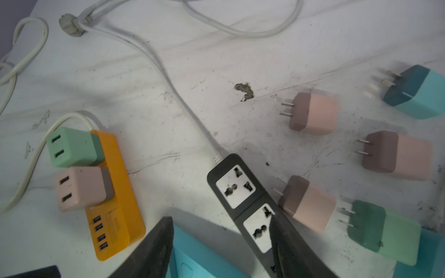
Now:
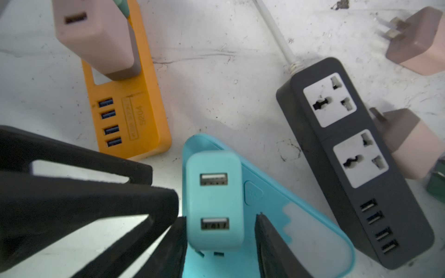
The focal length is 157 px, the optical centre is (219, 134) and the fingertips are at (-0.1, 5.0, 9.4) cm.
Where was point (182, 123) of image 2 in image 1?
[151, 214]
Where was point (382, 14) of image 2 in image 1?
[280, 94]
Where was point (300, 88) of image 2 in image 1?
[213, 183]
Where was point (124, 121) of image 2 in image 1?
[108, 230]
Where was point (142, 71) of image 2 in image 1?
[115, 194]
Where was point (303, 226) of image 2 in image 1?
out of view
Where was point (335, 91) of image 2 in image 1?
[238, 179]
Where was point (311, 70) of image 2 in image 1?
[219, 167]
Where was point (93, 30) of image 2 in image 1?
[76, 199]
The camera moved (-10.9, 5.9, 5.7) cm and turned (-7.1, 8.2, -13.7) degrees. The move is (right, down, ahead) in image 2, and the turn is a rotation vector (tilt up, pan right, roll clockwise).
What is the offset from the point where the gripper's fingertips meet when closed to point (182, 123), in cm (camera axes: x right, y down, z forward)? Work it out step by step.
Same point in image 1: (151, 214)
Lens distortion: small
Without the rotation = (151, 214) rotated by (7.1, -8.2, 13.7) degrees = (111, 175)
Shift in x = 111 - 182 = -71 px
Pixels from centre = 111 - 219 = -108 px
Depth = (focal length * move right - pixels from centre * move ahead) / shift = (157 * (-10.9) - (-108) * 5.7) / (-71) = (-1711.3 - (-615.6)) / (-71) = -1095.7 / (-71) = 15.4 cm
Right of the camera = (x - centre x) * depth / focal length = (182 - 219) * 15.4 / 157 = -3.6 cm
Down from the camera = (y - centre y) * depth / focal length = (123 - 134) * 15.4 / 157 = -1.1 cm
From the fingertips = (right, down, depth) - fingertips = (-3.6, -1.1, 15.4) - (-0.1, 5.0, 9.4) = (-3.5, -6.1, 6.0) cm
Between the fingers? no
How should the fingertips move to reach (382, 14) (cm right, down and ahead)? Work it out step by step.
Same point in image 1: (280, 94)
Lens distortion: small
Without the rotation = (280, 94) rotated by (7.1, -8.2, 13.7) degrees = (267, 88)
Shift in x = 267 - 382 = -115 px
Pixels from centre = 267 - 219 = 48 px
Depth = (focal length * move right - pixels from centre * move ahead) / shift = (157 * (-10.9) - 48 * 5.7) / (-115) = (-1711.3 - 273.6) / (-115) = -1984.9 / (-115) = 17.3 cm
Right of the camera ≈ 18.1 cm
Down from the camera ≈ -12.4 cm
From the fingertips = (right, down, depth) - fingertips = (18.1, -12.4, 17.3) - (-0.1, 5.0, 9.4) = (18.2, -17.4, 7.9) cm
Between the fingers? no
